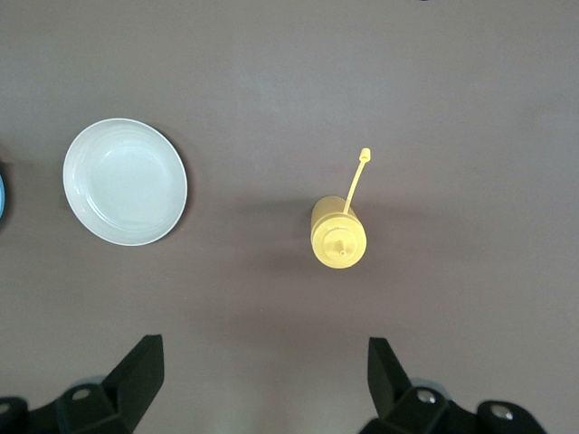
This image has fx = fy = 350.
How far in front of the end effector tip, along its axis, is the yellow bottle @ x=338, y=235? Roughly is fine. Say it as you would aloud.

Nine inches.

Where does the yellow bottle @ x=338, y=235 sit, left or right, with respect to the gripper?

Right.

